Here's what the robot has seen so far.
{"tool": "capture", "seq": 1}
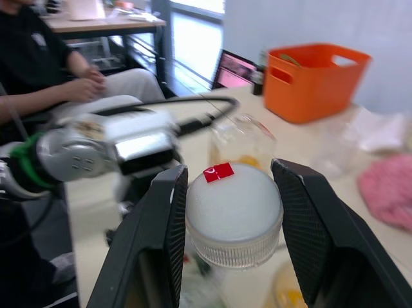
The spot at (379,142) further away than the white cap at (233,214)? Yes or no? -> yes
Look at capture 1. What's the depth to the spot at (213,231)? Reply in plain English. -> Seen from the camera, the spot at (213,231) lies at a depth of 8.3 cm.
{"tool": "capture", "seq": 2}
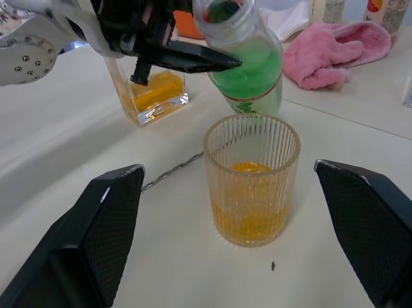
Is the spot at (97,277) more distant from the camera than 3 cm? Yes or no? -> yes
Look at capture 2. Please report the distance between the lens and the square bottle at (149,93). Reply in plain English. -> Judging by eye, the square bottle at (149,93) is 35.2 cm from the camera.
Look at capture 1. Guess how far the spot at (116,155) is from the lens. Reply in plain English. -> Relative to the camera, the spot at (116,155) sits at a depth of 18.5 cm.
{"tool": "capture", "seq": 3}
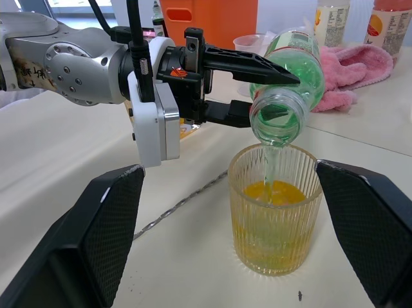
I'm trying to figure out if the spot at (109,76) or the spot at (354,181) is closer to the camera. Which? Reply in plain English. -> Comparing the spot at (109,76) and the spot at (354,181), the smaller distance from the camera belongs to the spot at (354,181).
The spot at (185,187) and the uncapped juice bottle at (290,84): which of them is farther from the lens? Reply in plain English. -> Between the spot at (185,187) and the uncapped juice bottle at (290,84), the greater distance from the camera belongs to the spot at (185,187).
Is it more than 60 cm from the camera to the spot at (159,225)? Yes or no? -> no
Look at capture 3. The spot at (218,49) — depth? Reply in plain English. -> The scene depth at the spot at (218,49) is 19.7 cm.
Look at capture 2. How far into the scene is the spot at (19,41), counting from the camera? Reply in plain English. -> The camera is separated from the spot at (19,41) by 22.9 cm.
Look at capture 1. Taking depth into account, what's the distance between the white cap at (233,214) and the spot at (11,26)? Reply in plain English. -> Measured point to point, the white cap at (233,214) and the spot at (11,26) are 113.6 cm apart.
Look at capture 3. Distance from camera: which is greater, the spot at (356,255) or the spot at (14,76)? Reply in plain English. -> Given the spot at (356,255) and the spot at (14,76), the farther one from the lens is the spot at (14,76).
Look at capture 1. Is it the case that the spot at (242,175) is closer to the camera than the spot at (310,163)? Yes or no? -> yes
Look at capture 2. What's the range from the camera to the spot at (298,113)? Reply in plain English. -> From where the picture was taken, the spot at (298,113) is about 35.3 cm away.
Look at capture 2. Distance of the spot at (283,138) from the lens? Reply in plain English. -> The picture puts the spot at (283,138) at a depth of 19.1 cm.
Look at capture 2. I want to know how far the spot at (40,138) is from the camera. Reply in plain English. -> From the lens, the spot at (40,138) is about 36.6 cm away.
